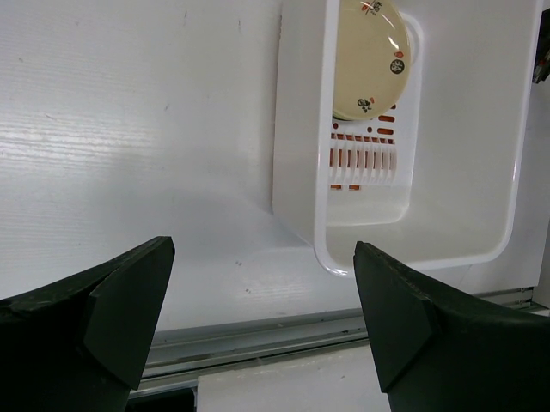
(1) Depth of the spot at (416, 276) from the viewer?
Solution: About 99 mm
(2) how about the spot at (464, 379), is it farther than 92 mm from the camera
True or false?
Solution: False
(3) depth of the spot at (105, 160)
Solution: About 365 mm
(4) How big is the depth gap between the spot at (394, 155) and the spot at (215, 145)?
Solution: About 85 mm
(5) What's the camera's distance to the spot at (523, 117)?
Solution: About 387 mm
